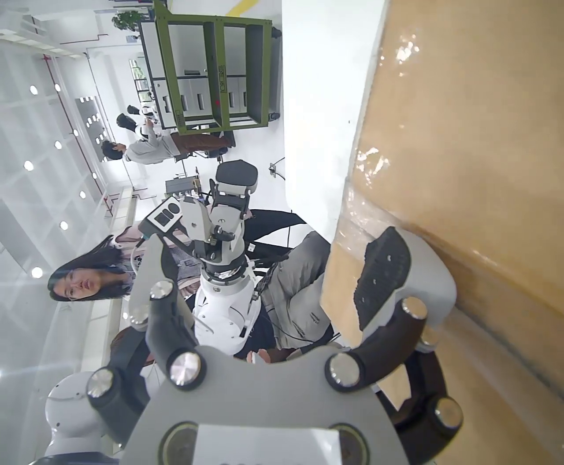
Q1. depth check: the spot at pixel (56,186) beyond the spot at pixel (478,393)?
A1. yes

Q2. distance from camera to the spot at pixel (306,212)? Measure in cm. A rough figure will do. Digits only.
A2. 53

Q3. Which is at a greater distance from the camera, the spot at pixel (296,365) or the spot at pixel (189,131)?
A3. spot at pixel (189,131)

